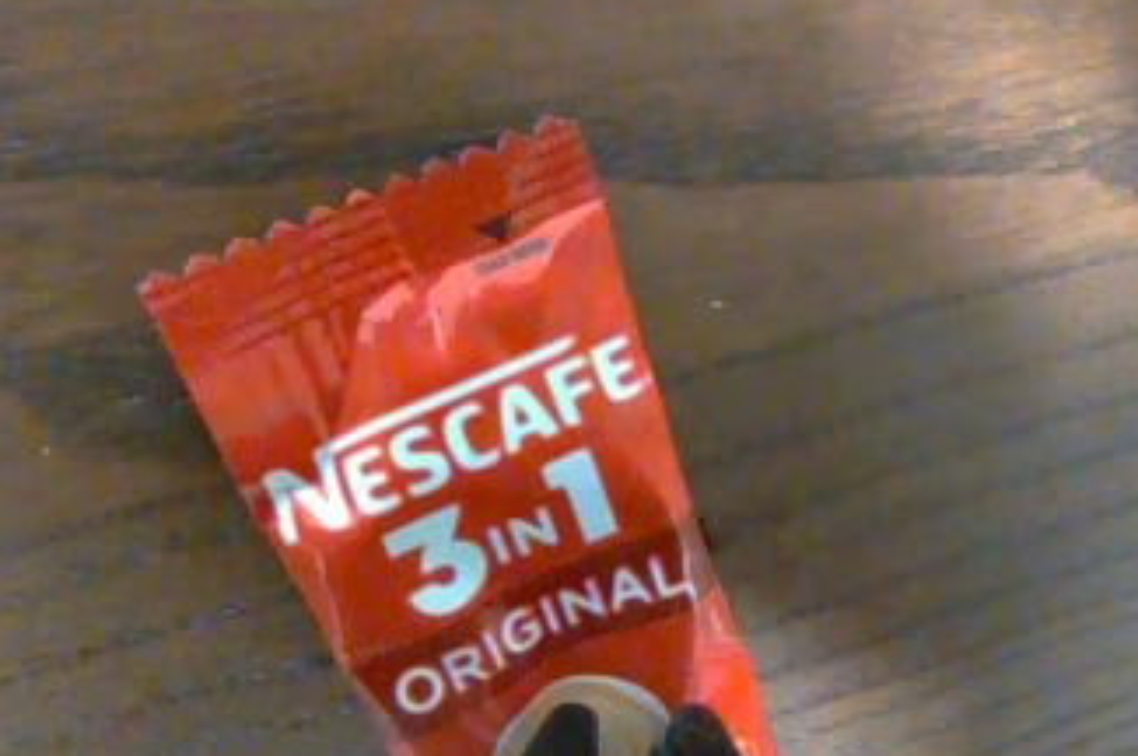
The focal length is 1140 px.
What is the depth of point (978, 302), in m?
0.105
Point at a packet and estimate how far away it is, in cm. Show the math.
Location: (404, 341)
Edges: (336, 658), (694, 515)
Size in pixels = √((694 - 336)² + (658 - 515)²) = 386 px
Actual size ≈ 3.0 cm
Depth = focal length · actual size / size in pixels = 1140 · 3.0 / 386 = 8.9 cm
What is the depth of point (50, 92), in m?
0.080
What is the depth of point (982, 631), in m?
0.112
